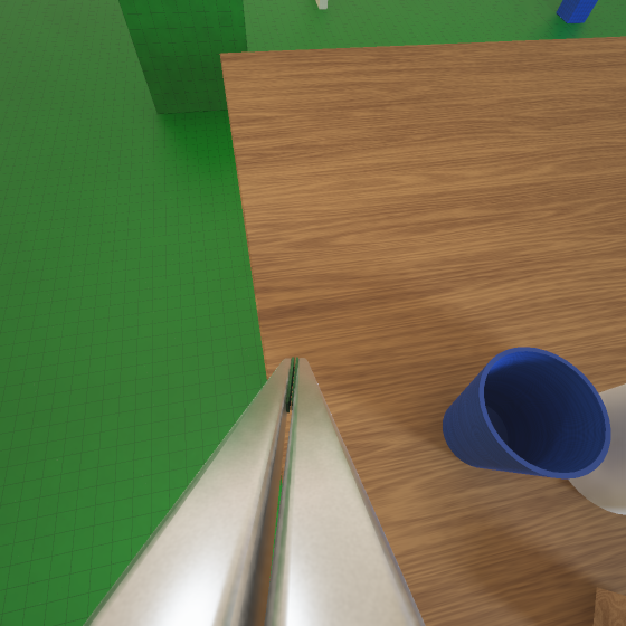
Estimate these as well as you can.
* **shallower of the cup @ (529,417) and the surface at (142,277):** The cup @ (529,417).
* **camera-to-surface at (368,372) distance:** 30.5 centimetres.
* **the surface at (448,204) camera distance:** 40.6 centimetres.
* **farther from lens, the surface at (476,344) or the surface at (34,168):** The surface at (34,168).
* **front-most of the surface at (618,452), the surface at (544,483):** The surface at (618,452).
